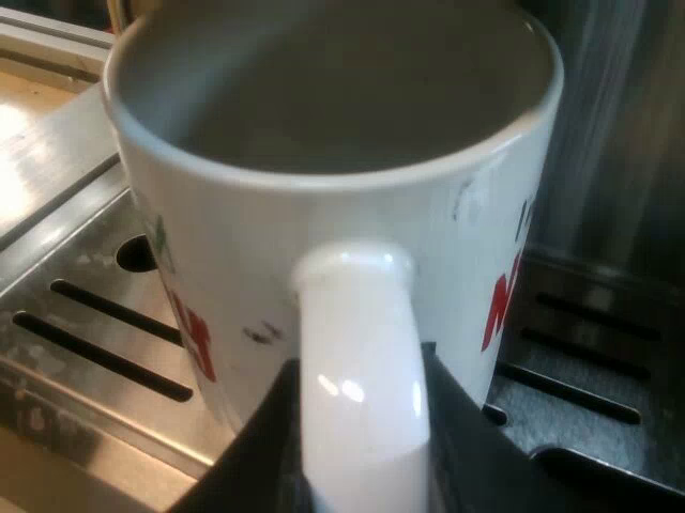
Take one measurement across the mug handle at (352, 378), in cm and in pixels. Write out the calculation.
True size ≈ 1.7 cm
Edges: (299, 381), (424, 376)
Size in the image = √((424 − 299)² + (381 − 376)²) = 125 px
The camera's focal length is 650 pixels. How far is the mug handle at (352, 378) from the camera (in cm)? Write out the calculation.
Depth = focal length × true size / size in the image = 650 × 1.7 / 125 = 8.8 cm
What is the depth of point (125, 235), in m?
0.23
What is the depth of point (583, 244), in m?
0.21
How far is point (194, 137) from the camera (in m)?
0.16
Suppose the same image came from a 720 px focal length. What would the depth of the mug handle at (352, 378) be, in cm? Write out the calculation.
Depth = focal length × true size / size in the image = 720 × 1.7 / 125 = 9.8 cm
